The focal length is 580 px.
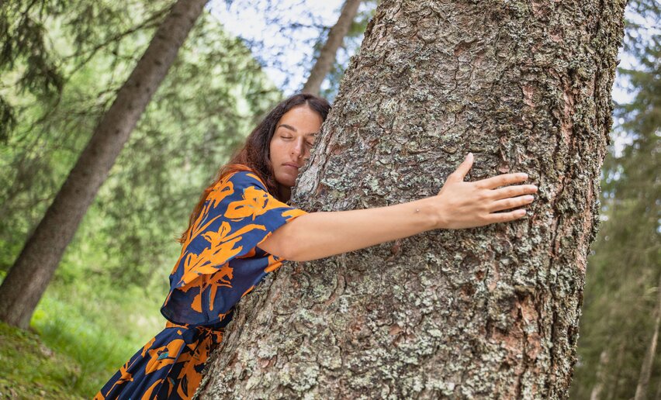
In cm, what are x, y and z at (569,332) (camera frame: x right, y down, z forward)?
(66, 37, 161)

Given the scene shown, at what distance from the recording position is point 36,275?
531cm

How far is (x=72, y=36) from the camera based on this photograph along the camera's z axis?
657 cm

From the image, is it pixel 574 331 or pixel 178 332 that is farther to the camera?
pixel 178 332

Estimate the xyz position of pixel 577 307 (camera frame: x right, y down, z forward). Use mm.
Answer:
(701, 305, 1643)

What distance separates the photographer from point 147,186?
7949 millimetres

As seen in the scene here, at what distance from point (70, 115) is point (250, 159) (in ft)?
15.3

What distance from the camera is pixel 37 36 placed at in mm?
5418

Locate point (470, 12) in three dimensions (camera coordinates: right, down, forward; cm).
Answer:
(44, -59, 181)

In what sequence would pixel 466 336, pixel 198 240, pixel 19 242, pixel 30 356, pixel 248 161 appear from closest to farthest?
pixel 466 336, pixel 198 240, pixel 248 161, pixel 30 356, pixel 19 242

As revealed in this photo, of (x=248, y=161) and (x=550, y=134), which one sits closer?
(x=550, y=134)

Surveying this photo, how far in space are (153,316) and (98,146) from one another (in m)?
10.2

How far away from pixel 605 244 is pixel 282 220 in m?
8.47

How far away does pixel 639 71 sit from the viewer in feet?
25.5

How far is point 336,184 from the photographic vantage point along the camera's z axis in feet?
5.93

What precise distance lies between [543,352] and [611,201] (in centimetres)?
893

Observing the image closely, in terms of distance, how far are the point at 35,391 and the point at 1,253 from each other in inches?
221

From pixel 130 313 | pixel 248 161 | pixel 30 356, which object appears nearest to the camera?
pixel 248 161

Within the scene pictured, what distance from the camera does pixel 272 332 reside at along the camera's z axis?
1.68 meters

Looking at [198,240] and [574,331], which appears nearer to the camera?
[574,331]

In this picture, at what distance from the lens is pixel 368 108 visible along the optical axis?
6.03 ft

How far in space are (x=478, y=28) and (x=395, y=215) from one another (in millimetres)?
663

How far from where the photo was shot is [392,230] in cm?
159
